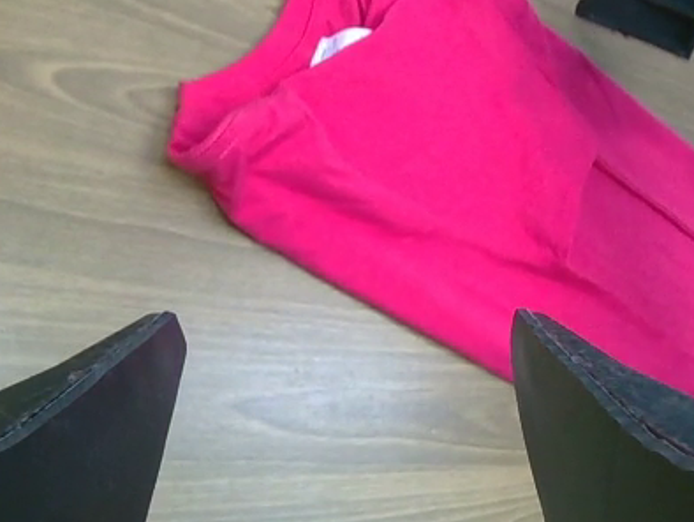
[request] Where is the red t-shirt @ (451, 168) relative to the small white label @ (330, 44) in the image, left or right?
[reply] Right.
[request] To put the red t-shirt @ (451, 168) at the small white label @ (330, 44), which way in the frame must it move? Answer with up or down.
[reply] Up.
[request] If we drive the gripper forward 410mm, do the fingertips stop short of the point where they'd be even with the small white label @ (330, 44)? Return a boolean.
[reply] False
